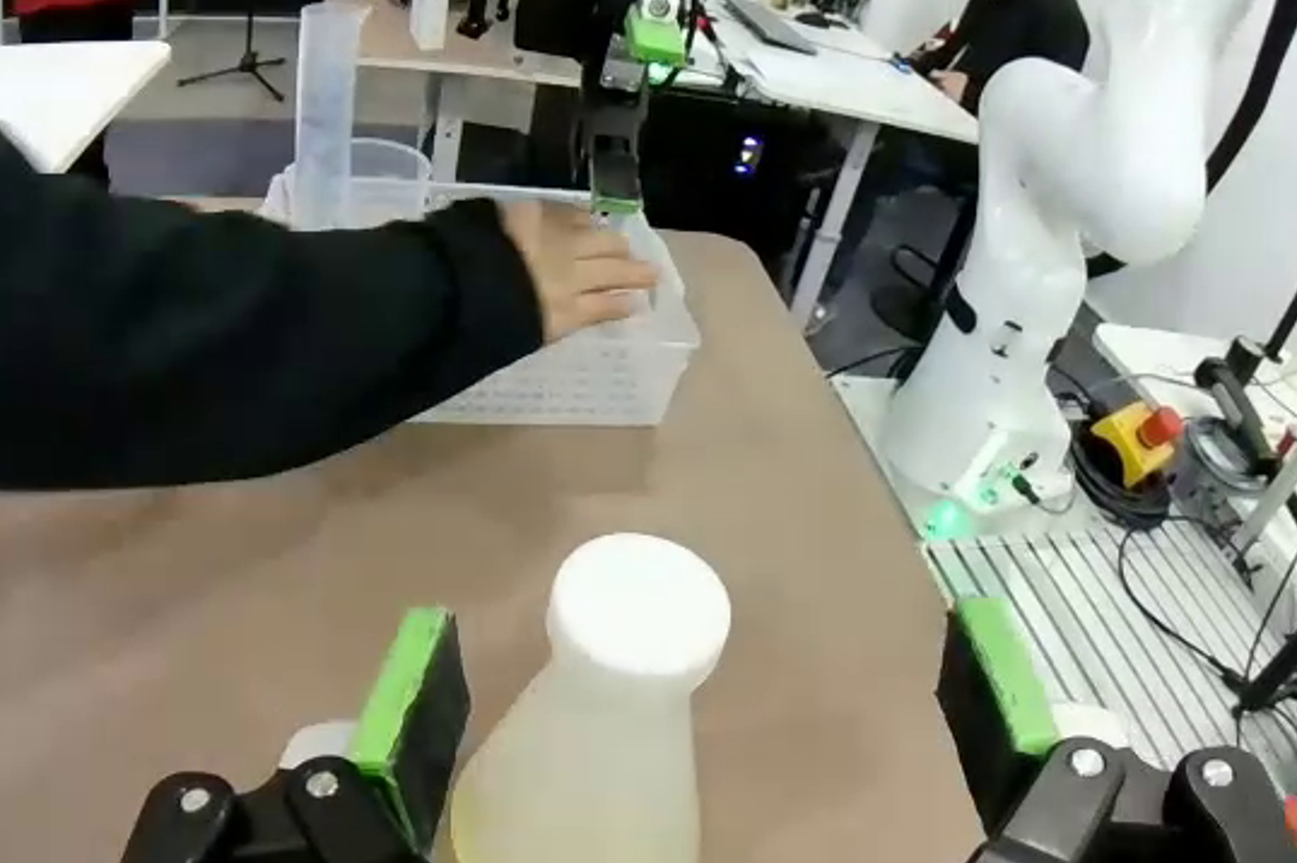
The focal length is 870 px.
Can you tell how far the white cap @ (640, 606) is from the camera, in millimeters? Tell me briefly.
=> The white cap @ (640, 606) has a depth from the camera of 242 mm.
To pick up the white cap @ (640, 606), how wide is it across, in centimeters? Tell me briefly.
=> The span of the white cap @ (640, 606) from edge to edge is 5.1 cm.
